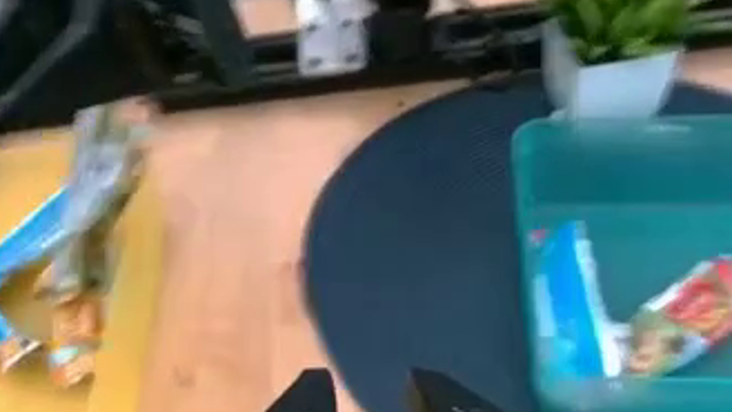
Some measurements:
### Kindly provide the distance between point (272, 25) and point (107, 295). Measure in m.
0.324 meters

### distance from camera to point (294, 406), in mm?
88 millimeters

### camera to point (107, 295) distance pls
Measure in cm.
44.3 centimeters

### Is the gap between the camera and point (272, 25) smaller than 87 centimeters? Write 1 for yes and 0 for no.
1

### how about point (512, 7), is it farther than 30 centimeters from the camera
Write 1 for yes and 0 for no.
1

